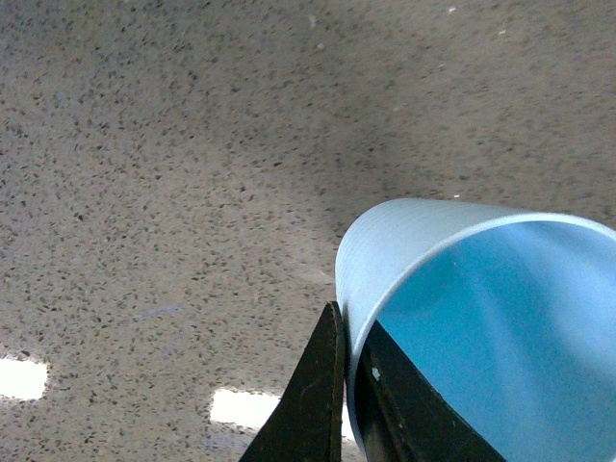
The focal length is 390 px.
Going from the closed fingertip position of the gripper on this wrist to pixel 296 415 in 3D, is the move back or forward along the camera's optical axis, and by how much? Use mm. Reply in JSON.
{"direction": "back", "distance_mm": 39}

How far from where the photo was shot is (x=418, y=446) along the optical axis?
0.058 metres

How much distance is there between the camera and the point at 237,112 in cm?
18.9

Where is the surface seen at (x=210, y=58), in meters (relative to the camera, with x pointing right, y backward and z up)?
(-0.047, -0.185, 0.086)

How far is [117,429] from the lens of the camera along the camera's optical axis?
0.194 metres

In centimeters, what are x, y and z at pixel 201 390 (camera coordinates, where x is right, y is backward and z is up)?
(-5.5, -19.9, -8.0)

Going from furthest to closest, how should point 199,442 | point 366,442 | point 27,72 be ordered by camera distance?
point 199,442, point 27,72, point 366,442

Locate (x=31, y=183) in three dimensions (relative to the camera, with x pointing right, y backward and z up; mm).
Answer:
(-130, -179, 25)

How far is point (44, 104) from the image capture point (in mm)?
177

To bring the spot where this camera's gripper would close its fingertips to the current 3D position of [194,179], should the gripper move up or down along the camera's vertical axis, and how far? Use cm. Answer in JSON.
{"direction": "up", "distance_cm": 4.9}

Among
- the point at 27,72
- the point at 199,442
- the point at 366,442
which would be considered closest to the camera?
the point at 366,442

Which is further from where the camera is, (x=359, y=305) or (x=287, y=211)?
(x=287, y=211)

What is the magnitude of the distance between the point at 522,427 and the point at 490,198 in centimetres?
13.2

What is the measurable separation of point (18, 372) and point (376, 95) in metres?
0.225

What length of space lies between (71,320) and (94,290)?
0.061 ft

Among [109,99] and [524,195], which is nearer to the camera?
[109,99]

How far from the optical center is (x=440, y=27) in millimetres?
199

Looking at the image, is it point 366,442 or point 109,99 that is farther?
point 109,99

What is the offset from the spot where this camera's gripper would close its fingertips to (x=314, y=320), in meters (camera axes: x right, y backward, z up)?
(-0.005, -0.102, -0.023)

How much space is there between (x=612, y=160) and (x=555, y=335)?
162 millimetres

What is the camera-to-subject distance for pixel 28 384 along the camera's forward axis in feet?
0.612

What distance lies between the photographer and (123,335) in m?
0.190

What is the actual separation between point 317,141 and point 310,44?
0.048 m

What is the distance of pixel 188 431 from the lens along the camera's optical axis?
199 mm

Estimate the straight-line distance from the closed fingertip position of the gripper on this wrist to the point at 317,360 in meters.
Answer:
0.027

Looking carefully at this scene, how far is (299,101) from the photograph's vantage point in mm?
192

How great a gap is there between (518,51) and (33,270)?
0.273 meters
